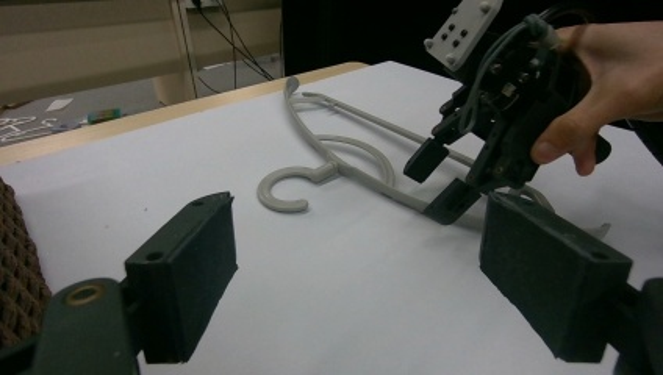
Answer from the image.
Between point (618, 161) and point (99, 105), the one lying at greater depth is point (99, 105).
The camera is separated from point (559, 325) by 7.2 cm.
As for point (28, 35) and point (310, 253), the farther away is point (28, 35).
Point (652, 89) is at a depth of 19.7 cm.
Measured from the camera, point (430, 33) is 110.3 cm away.
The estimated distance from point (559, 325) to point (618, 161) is 42.4 cm.
